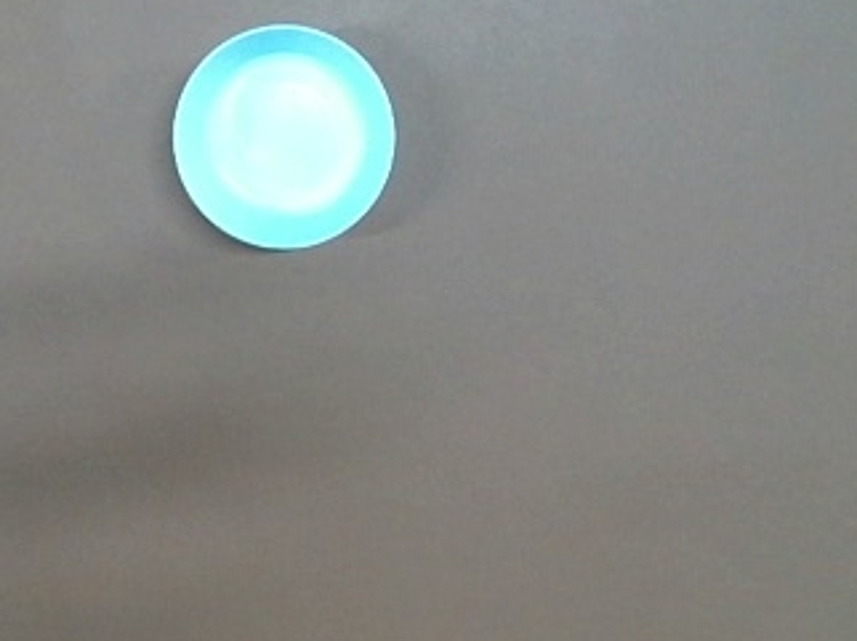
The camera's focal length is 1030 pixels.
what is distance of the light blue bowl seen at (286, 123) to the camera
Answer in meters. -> 0.585 meters.
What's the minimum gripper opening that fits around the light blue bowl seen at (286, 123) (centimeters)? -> 12.2 centimeters.
